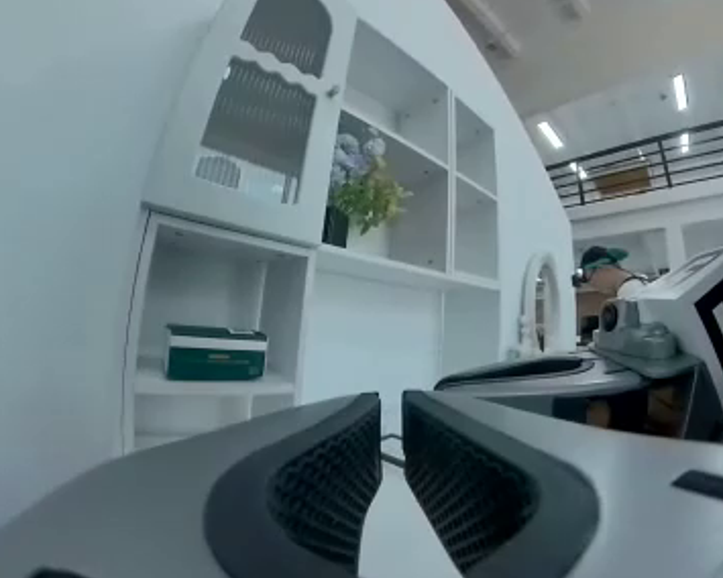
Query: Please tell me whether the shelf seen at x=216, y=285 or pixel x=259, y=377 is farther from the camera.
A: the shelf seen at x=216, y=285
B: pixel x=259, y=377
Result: A: the shelf seen at x=216, y=285
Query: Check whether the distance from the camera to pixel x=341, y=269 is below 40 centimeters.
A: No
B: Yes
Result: A: No
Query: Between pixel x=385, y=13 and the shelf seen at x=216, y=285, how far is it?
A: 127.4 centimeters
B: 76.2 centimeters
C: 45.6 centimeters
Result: A: 127.4 centimeters
